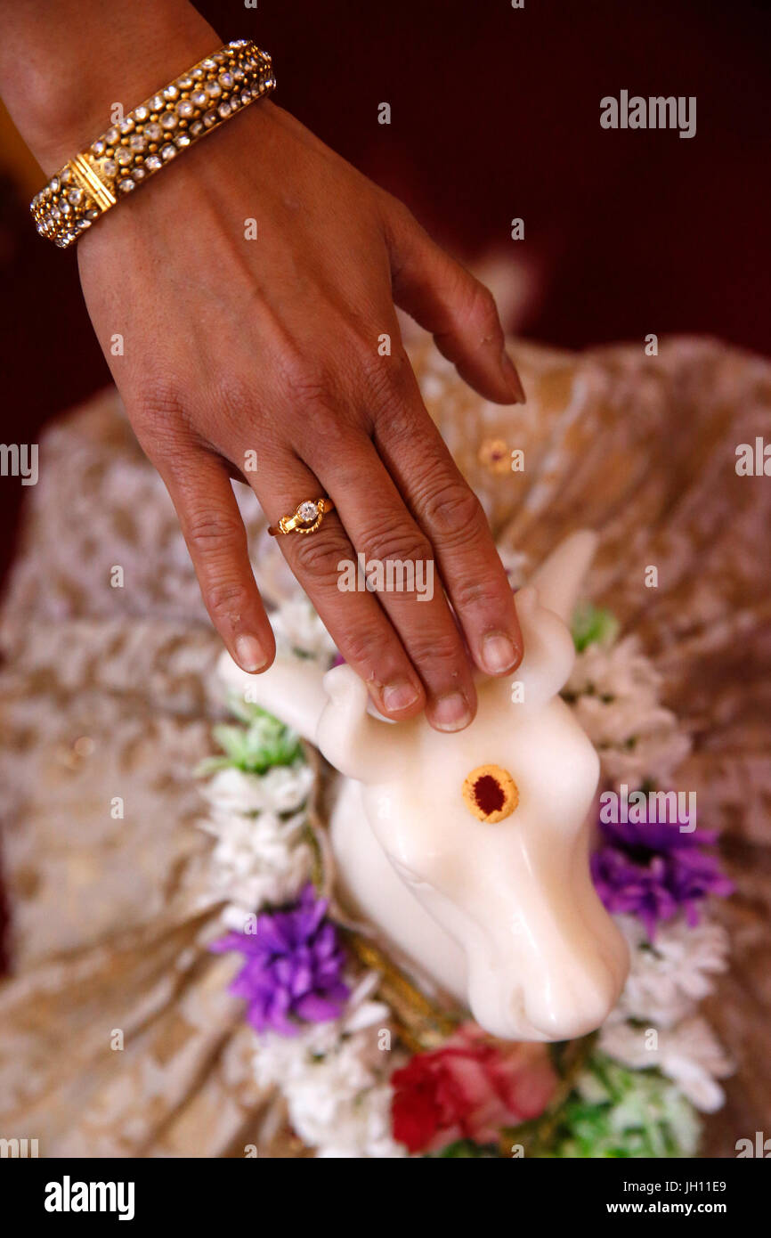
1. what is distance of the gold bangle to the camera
34.4 centimeters
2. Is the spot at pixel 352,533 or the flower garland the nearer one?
the spot at pixel 352,533
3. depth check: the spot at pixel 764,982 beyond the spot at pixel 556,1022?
yes
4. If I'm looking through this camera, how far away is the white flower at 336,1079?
41.6 centimeters
